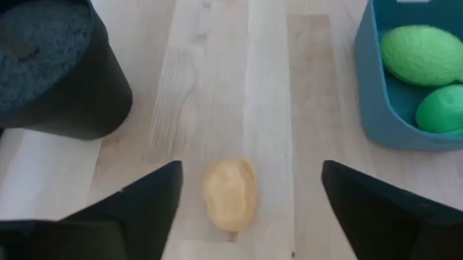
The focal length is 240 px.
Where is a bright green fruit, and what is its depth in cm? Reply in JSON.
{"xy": [422, 50], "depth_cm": 19.4}
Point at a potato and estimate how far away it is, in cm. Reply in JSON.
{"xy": [228, 181], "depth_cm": 17.7}
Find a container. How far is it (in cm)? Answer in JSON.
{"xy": [381, 113], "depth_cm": 18.0}
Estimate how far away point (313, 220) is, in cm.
19.4
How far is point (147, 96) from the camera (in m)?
0.25
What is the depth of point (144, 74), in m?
0.26
